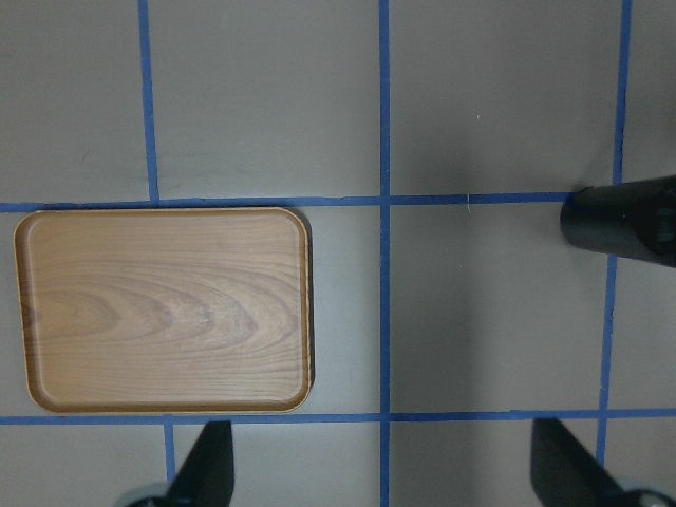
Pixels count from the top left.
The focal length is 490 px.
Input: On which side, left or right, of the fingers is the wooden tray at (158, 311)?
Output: Left.
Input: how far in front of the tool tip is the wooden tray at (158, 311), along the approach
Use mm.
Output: 366mm.
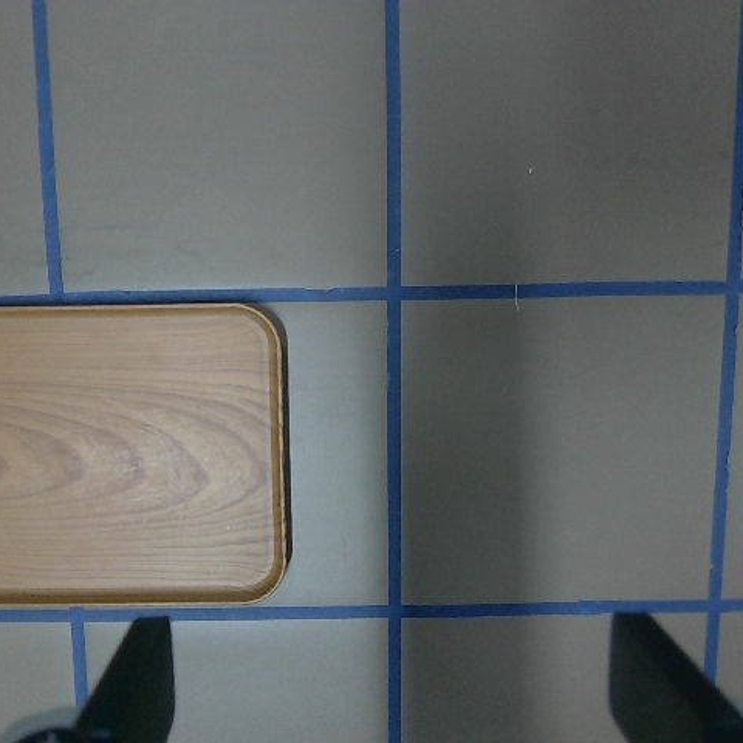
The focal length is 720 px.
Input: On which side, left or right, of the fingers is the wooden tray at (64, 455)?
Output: Left.
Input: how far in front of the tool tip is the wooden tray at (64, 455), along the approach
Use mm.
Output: 366mm.
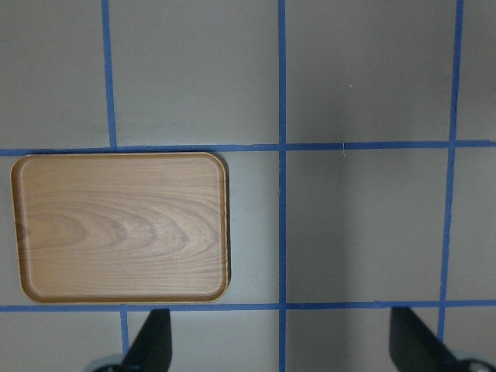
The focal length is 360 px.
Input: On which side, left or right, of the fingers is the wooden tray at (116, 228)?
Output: Left.
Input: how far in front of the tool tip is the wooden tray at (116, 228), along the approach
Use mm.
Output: 366mm.
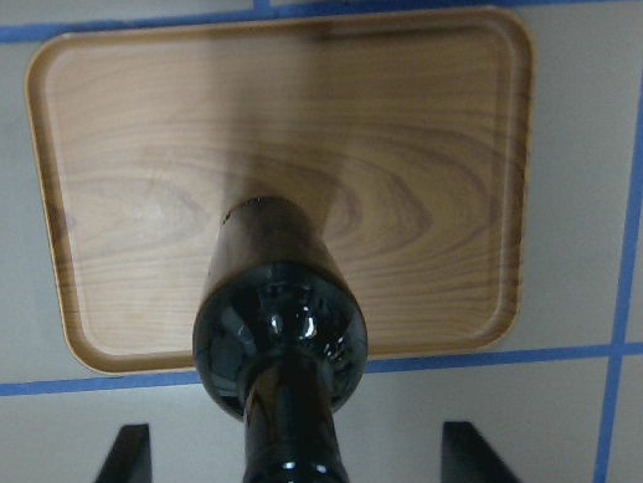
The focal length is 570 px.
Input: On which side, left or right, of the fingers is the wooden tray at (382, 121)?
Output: Right.
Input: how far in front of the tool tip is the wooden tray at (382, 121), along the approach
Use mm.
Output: 214mm.
